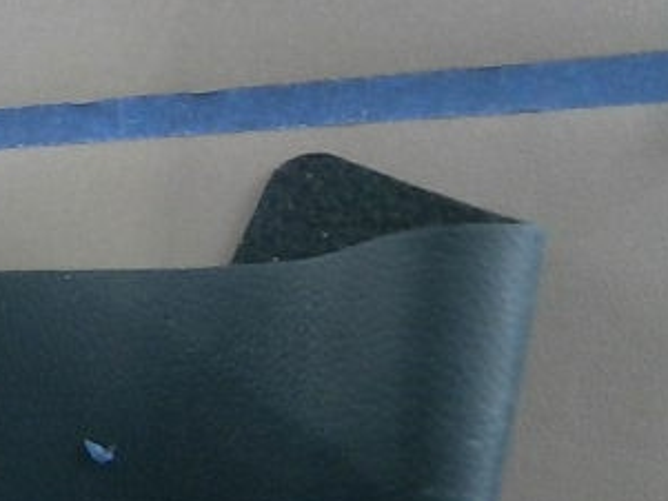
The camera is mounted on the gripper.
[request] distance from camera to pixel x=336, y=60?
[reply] The depth is 8.4 inches.
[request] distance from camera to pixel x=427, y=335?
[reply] The depth is 7.5 inches.
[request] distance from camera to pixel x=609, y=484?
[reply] The depth is 7.3 inches.
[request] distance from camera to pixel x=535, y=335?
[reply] The depth is 7.6 inches.
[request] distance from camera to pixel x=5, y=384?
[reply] The depth is 8.3 inches.
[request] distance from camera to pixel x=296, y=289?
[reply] The depth is 7.9 inches.
